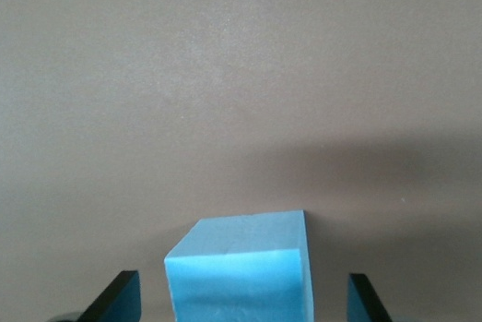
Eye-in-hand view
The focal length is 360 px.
- distance, fingertips to the blue block at (241, 298): 1.8 centimetres
